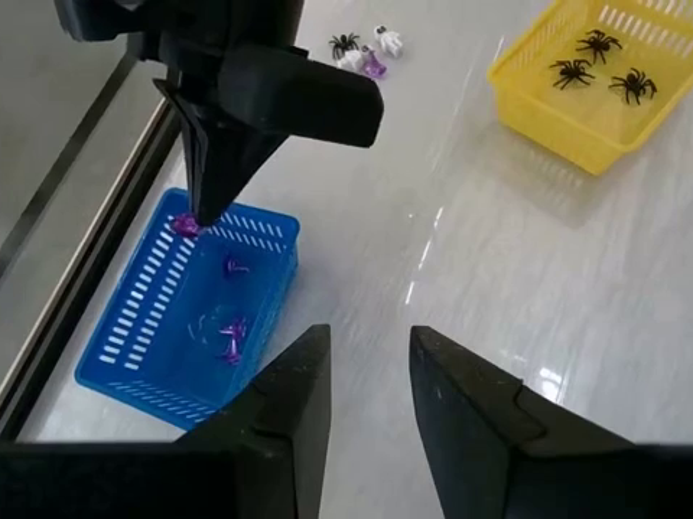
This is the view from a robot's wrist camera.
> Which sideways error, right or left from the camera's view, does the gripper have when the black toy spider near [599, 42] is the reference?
left
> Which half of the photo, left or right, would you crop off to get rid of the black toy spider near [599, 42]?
right
